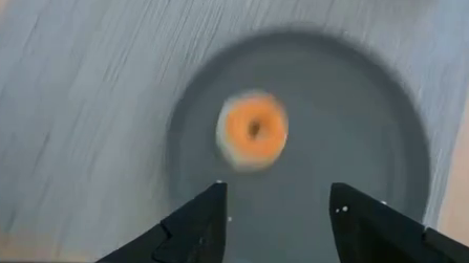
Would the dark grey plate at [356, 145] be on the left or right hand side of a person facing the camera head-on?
left
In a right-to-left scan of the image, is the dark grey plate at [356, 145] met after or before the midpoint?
before
